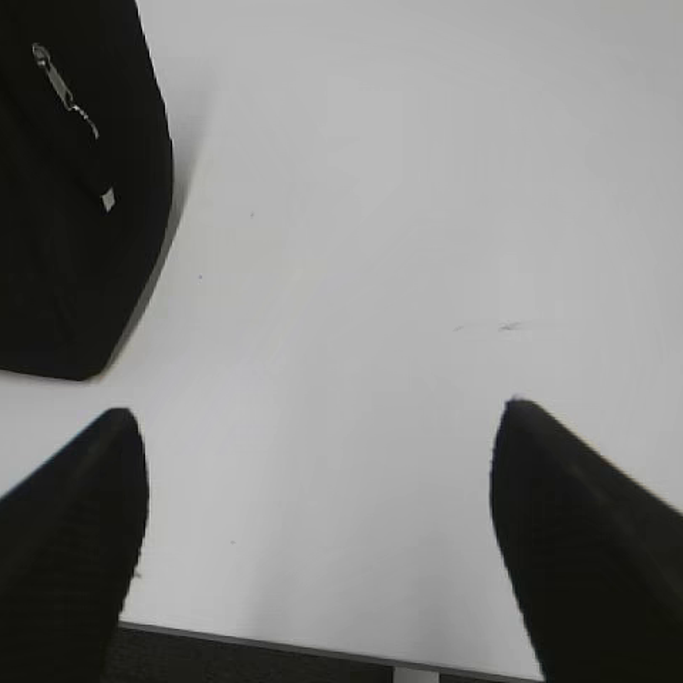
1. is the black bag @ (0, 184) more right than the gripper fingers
Nope.
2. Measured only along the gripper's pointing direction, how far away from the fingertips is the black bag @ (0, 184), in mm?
Around 189mm.
